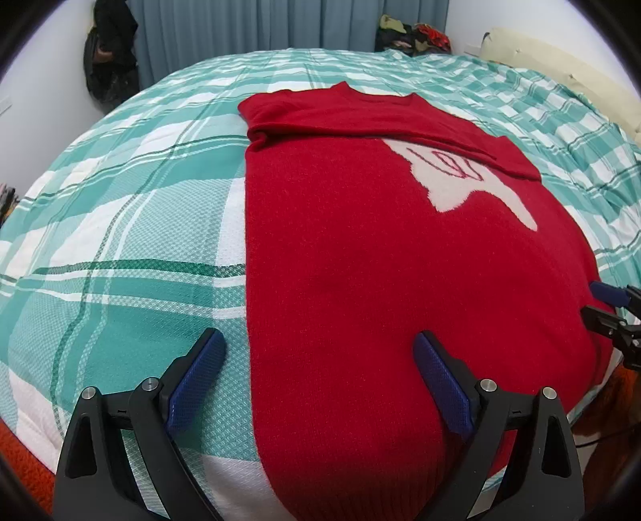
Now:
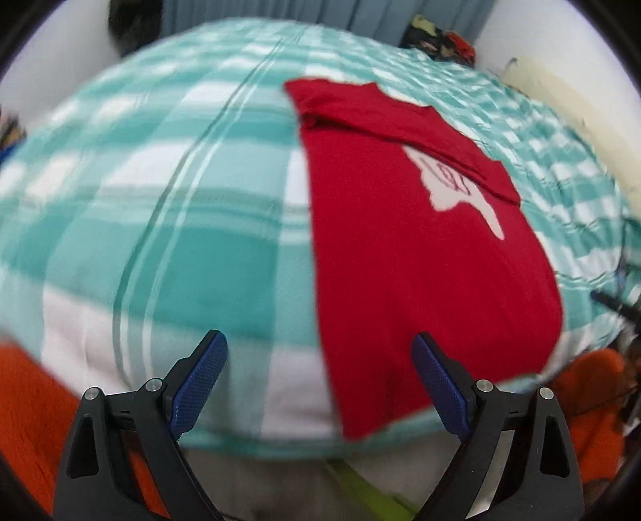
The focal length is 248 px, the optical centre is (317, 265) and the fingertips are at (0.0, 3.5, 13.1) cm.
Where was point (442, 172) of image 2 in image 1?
[440, 159]
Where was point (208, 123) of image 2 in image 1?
[154, 167]
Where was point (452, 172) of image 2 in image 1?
[453, 157]
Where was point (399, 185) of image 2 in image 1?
[383, 190]
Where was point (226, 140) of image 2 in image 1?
[164, 183]
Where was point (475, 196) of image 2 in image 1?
[489, 180]
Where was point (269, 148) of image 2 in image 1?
[207, 183]
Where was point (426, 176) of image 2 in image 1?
[420, 170]
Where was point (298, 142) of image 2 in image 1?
[244, 167]
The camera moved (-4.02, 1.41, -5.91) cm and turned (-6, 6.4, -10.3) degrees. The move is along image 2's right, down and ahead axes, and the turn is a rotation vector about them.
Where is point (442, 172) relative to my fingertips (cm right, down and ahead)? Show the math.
Match in image 1: (440, 159)
Lens distortion: too large to triangulate
Estimated depth: about 25.0 cm
Right of the camera: about 14.6 cm
Down from the camera: about -11.0 cm
Offset = (right, down, depth) - fingertips = (14.6, -11.0, 25.0) - (0.0, 3.5, 13.1) = (14.6, -14.5, 11.9) cm
Is that point where the fingertips would close? no
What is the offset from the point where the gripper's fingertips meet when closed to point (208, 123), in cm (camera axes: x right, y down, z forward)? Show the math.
Match in image 1: (154, 167)
Lens distortion: too large to triangulate
Estimated depth: about 21.8 cm
Right of the camera: about -11.9 cm
Down from the camera: about -15.5 cm
Offset = (right, down, depth) - fingertips = (-11.9, -15.5, 21.8) - (0.0, 3.5, 13.1) = (-11.9, -19.0, 8.7) cm
Is that point where the fingertips would close? no
